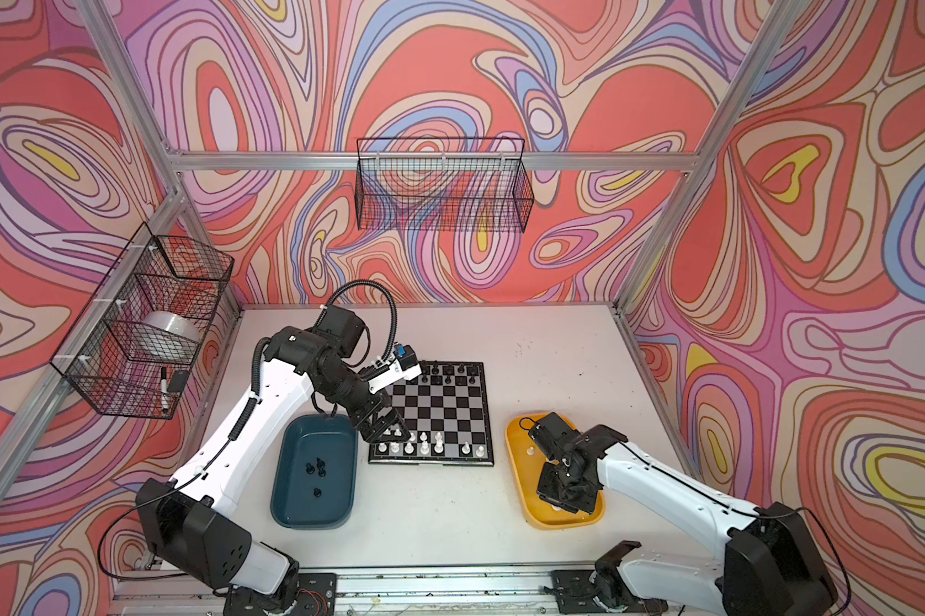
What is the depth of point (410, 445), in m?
0.904
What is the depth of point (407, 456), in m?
0.911
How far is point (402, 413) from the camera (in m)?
0.980
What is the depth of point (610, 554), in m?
0.684
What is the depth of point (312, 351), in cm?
51.7
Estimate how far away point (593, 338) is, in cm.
117.0
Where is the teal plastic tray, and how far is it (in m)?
(313, 485), 0.887 m
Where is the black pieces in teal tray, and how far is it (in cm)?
(319, 469), 89.0 cm
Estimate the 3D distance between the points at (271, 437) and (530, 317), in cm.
97.2
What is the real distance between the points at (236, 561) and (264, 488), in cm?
37.3
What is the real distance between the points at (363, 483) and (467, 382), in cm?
35.9
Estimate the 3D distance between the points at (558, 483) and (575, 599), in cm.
21.6
